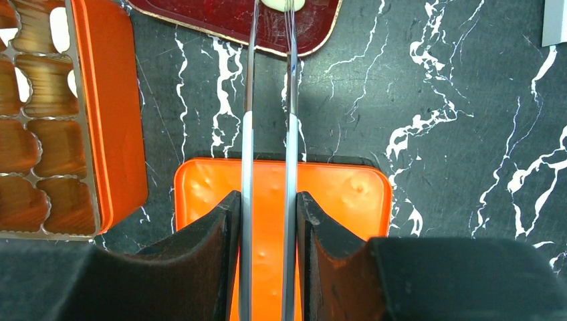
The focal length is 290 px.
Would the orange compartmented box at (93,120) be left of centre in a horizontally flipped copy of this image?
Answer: no
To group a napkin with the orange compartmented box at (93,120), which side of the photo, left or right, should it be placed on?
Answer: left
